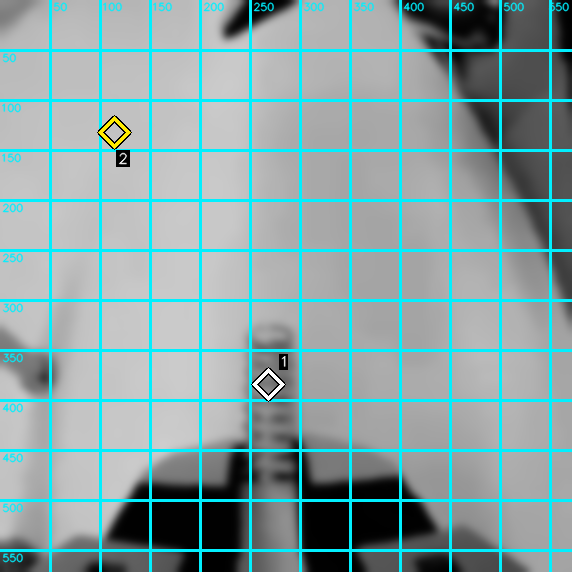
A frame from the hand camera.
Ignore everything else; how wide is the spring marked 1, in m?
0.016
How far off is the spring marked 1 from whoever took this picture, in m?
0.124
